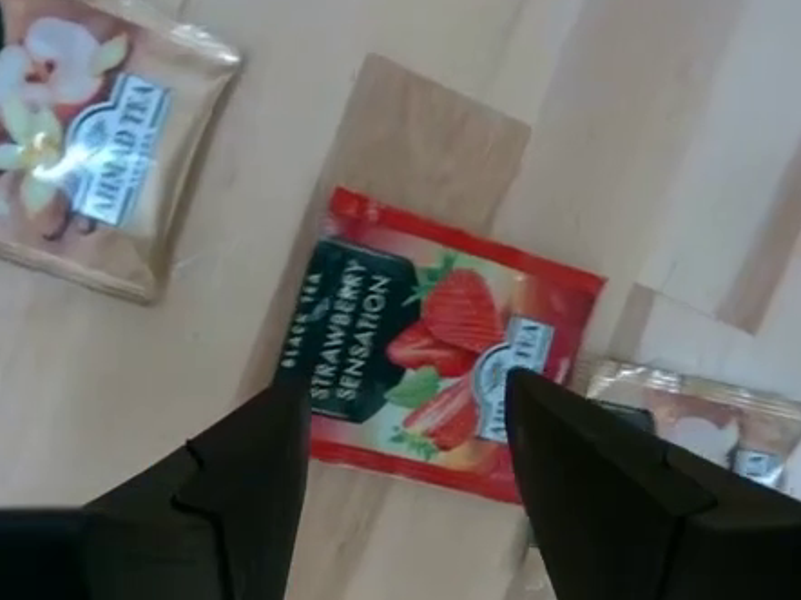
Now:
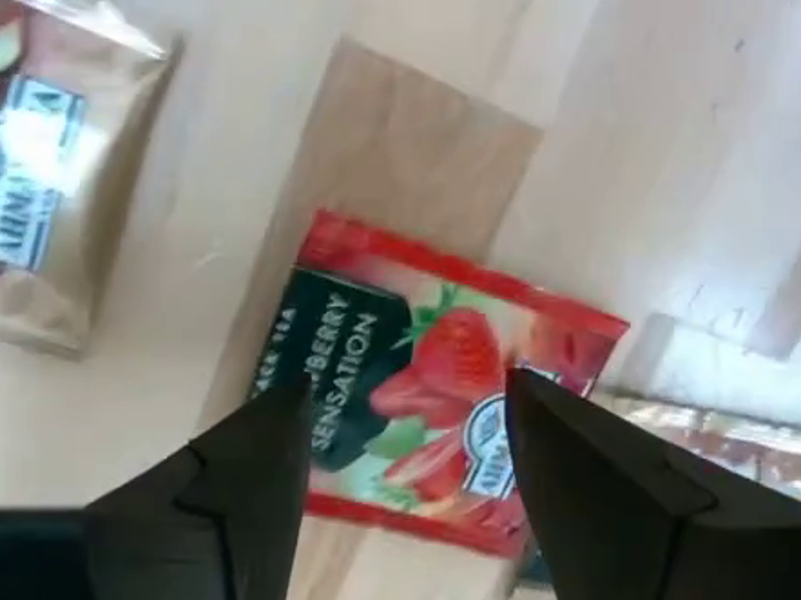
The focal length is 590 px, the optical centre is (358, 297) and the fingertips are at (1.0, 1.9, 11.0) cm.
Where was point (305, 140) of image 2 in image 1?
[340, 134]
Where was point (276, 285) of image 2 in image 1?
[308, 251]
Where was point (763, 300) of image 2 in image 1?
[730, 277]
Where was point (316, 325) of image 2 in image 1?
[339, 286]
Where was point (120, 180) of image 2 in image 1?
[193, 158]
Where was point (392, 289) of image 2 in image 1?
[400, 253]
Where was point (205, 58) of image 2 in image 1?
[265, 66]
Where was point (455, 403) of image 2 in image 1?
[462, 353]
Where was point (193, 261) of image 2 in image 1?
[248, 227]
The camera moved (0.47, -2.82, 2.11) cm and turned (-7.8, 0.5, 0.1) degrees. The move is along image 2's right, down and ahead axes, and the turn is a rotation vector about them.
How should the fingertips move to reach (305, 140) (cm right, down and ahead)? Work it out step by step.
Same point in image 1: (340, 134)
Lens distortion: small
With the camera's turn undone = (340, 134) rotated by (7.8, -0.5, -0.1) degrees = (333, 44)
Parallax in y = 44 - 140 = -96 px
Pixels from centre = 44 - 297 = -253 px
Depth = (focal length * move down - pixels from centre * move ahead) / parallax = (590 * (-2.82) - (-253) * 2.11) / (-96) = (-1663.8 - (-533.83)) / (-96) = -1129.97 / (-96) = 11.8 cm
Right of the camera = (x - centre x) * depth / focal length = (305 - 358) * 11.8 / 590 = -1.1 cm
Down from the camera = (y - centre y) * depth / focal length = (140 - 297) * 11.8 / 590 = -3.1 cm
From the fingertips = (right, down, depth) - fingertips = (-1.1, -3.1, 11.8) - (1.0, 1.9, 11.0) = (-2.1, -5.0, 0.8) cm
Between the fingers? no
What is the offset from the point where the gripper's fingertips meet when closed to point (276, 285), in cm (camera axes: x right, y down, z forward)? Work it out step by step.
Same point in image 1: (308, 251)
Lens distortion: small
With the camera's turn undone = (308, 251) rotated by (7.8, -0.5, -0.1) degrees = (302, 169)
Parallax in y = 169 - 285 = -116 px
Pixels from centre = 169 - 297 = -128 px
Depth = (focal length * move down - pixels from centre * move ahead) / parallax = (590 * (-2.82) - (-128) * 2.11) / (-116) = (-1663.8 - (-270.08)) / (-116) = -1393.72 / (-116) = 12.0 cm
Right of the camera = (x - centre x) * depth / focal length = (276 - 358) * 12.0 / 590 = -1.7 cm
Down from the camera = (y - centre y) * depth / focal length = (285 - 297) * 12.0 / 590 = -0.2 cm
From the fingertips = (right, down, depth) - fingertips = (-1.7, -0.2, 12.0) - (1.0, 1.9, 11.0) = (-2.7, -2.1, 1.0) cm
Between the fingers? no
